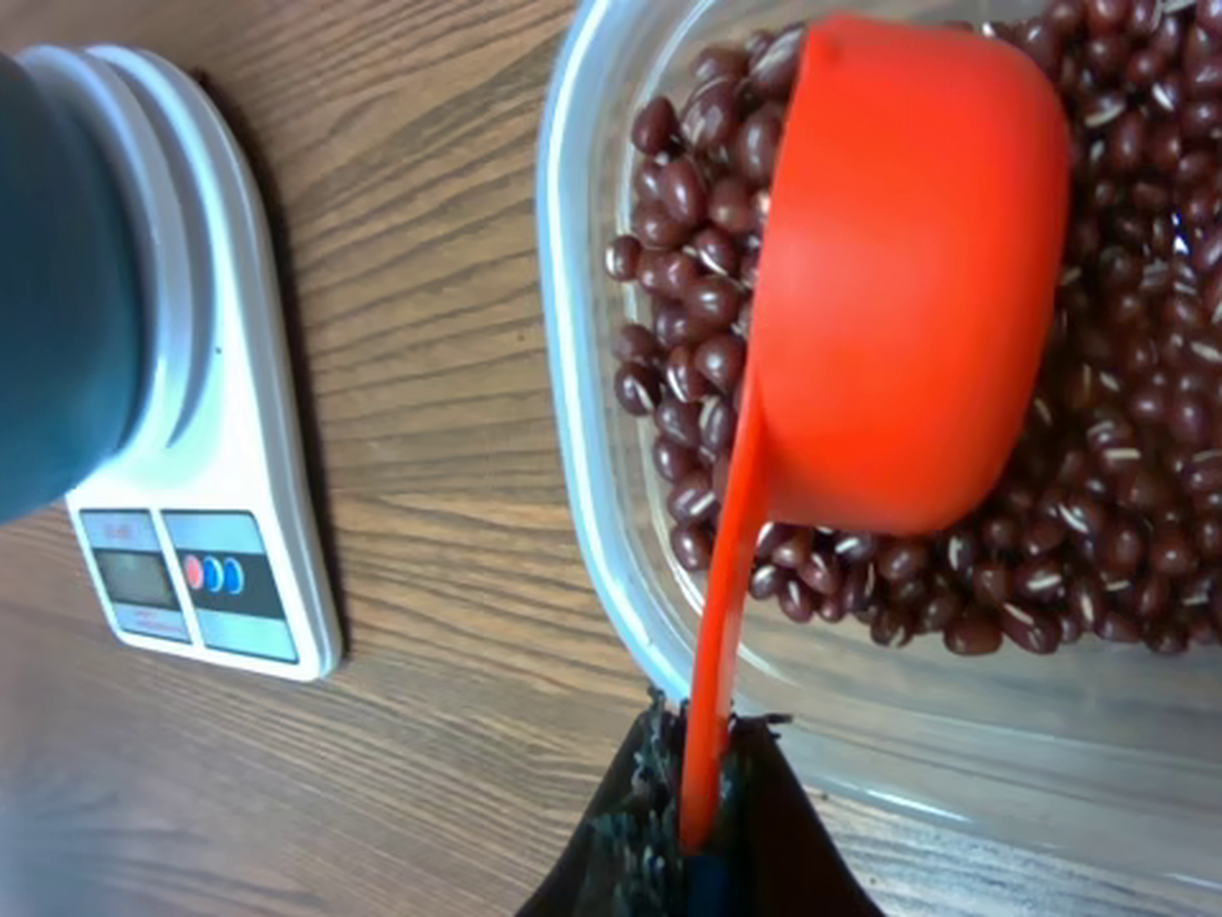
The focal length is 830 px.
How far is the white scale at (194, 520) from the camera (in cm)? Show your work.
True size ~ 21.4 cm
Edge pixels: (110, 48), (220, 662)
Size in the image = sqrt((220 - 110)**2 + (662 - 48)**2) = 624 px
Distance = focal length * true size / size in the image = 830 * 21.4 / 624 = 28.5 cm
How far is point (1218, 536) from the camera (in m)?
0.107
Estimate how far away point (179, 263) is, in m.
0.247
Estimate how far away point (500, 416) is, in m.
0.230
